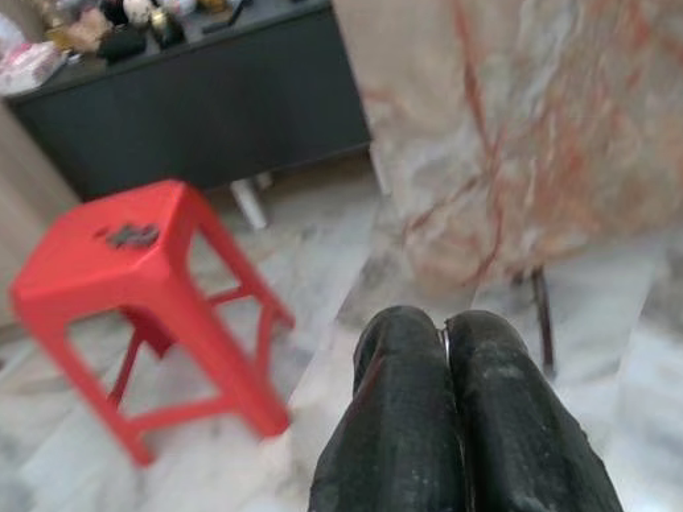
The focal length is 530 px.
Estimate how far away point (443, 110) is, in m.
0.673
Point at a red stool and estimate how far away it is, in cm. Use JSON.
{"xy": [77, 275], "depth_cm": 80.7}
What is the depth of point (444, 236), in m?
0.787
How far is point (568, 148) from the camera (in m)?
0.731
